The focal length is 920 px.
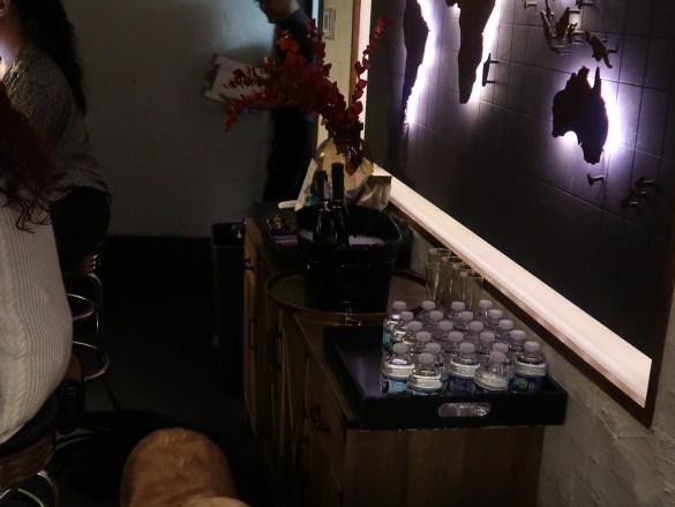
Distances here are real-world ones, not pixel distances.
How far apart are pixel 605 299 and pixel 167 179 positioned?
13.0 feet

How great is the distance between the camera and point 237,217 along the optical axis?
5.58 meters

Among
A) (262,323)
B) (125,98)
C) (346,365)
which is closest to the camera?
(346,365)

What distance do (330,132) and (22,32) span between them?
1.14m

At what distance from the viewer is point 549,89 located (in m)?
2.04

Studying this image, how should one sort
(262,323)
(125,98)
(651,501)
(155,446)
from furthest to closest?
(125,98), (262,323), (155,446), (651,501)

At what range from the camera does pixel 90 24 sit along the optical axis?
202 inches

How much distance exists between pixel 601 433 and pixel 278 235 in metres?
1.33

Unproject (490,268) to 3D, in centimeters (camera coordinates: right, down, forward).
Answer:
(37, 4, 230)

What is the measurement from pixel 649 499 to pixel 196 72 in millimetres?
4187

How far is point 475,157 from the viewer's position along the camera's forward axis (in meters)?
2.49

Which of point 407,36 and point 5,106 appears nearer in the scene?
point 5,106

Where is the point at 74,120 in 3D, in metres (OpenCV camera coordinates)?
(-0.90, -0.45, 3.07)

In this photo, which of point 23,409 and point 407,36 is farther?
point 407,36

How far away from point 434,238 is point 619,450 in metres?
1.11

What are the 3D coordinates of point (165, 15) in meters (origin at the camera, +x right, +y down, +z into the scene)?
(-0.98, -1.35, 5.17)

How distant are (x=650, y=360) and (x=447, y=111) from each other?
1.20 meters

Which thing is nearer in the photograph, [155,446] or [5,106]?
[5,106]

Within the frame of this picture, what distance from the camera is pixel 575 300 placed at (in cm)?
194

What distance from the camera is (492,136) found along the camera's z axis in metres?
2.38

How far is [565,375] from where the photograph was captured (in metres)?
1.86

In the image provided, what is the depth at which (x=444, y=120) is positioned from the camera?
274cm

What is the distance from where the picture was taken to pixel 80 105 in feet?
10.2
